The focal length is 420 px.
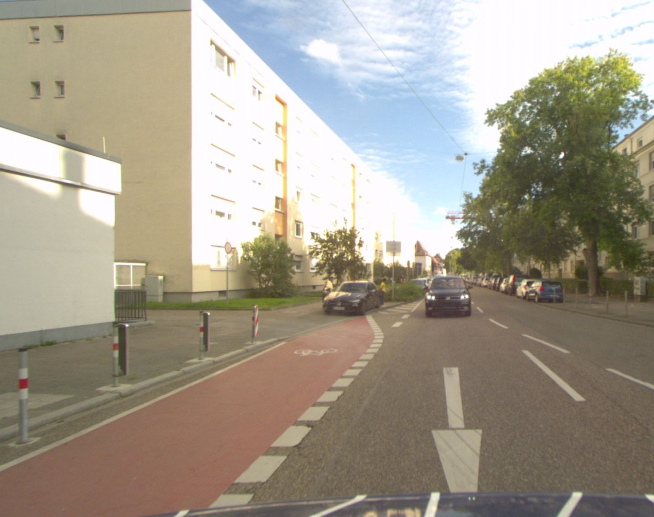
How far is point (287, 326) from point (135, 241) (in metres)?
12.6

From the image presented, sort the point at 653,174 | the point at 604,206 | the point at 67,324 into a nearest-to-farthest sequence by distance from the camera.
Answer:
the point at 67,324 → the point at 604,206 → the point at 653,174

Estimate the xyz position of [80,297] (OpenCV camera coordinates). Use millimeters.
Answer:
(-5364, 967, 11452)

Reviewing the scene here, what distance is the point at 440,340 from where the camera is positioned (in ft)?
35.5

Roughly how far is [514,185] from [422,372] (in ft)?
73.3

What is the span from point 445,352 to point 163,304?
58.4 ft

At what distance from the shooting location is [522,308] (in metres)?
19.5

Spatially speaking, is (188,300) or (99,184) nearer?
(99,184)

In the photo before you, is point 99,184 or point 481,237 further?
point 481,237

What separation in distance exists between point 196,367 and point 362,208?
149ft

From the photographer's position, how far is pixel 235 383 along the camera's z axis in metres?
7.57

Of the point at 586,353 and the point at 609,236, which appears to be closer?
the point at 586,353

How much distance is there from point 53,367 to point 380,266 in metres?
54.4

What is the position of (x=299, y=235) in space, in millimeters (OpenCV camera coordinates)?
(-1705, -1820, 36694)

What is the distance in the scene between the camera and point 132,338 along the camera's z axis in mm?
12658

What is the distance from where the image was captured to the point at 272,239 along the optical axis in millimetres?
27718

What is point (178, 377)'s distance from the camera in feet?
26.7

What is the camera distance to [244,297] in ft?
92.1

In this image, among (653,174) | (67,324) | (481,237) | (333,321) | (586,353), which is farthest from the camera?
(481,237)

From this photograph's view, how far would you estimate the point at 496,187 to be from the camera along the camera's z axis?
26.5m

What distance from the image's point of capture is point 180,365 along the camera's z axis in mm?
9187

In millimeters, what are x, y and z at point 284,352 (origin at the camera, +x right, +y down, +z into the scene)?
(-862, 2234, 10420)

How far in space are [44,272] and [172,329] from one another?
4791 millimetres
